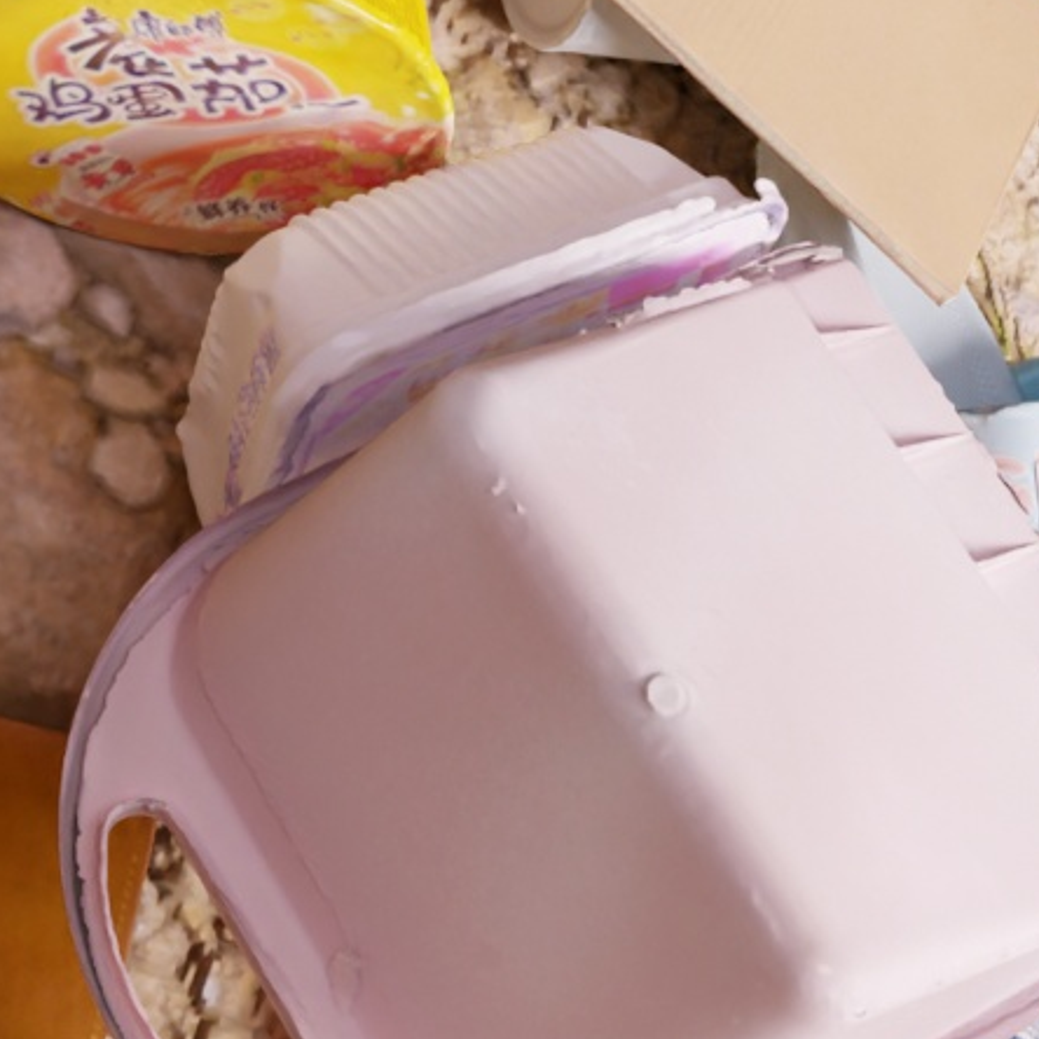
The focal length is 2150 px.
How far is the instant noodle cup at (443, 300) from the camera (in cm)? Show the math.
Endpoints: (190, 480), (781, 200)
Actual span ≈ 18.5 cm
Apparent span = √((781 − 190)² + (480 − 200)²) = 654 px
Distance = focal length × actual span / apparent span = 2150 × 18.5 / 654 = 60.8 cm
